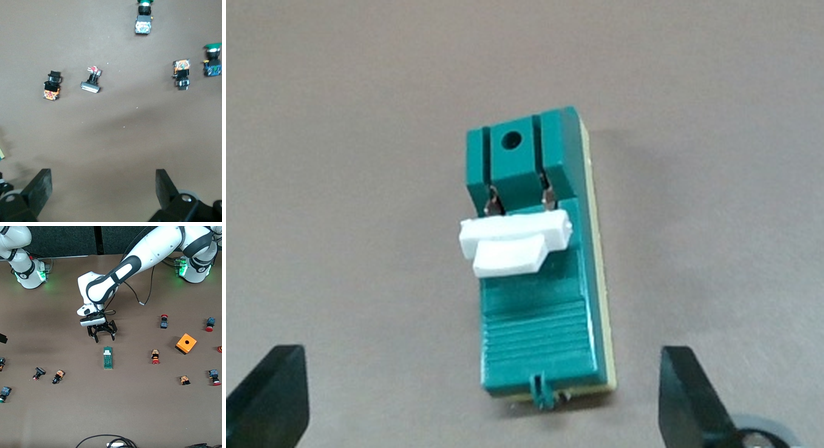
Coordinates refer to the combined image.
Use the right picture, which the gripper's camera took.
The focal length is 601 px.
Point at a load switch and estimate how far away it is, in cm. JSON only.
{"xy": [538, 254], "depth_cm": 20.2}
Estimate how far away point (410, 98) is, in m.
0.34
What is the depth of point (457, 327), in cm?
25.6
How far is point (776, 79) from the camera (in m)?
0.27
